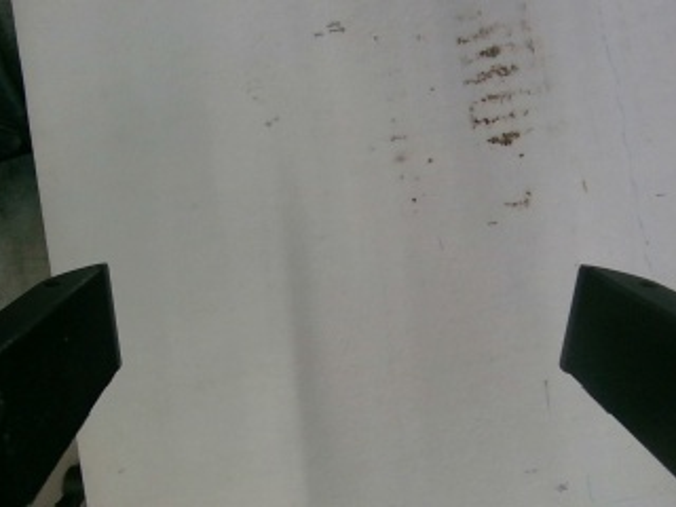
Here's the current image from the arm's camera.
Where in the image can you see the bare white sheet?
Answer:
(313,263)
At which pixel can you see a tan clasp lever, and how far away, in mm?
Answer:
I don't see a tan clasp lever.
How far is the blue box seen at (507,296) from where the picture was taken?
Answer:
This photo doesn't show any blue box.
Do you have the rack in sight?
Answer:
nope
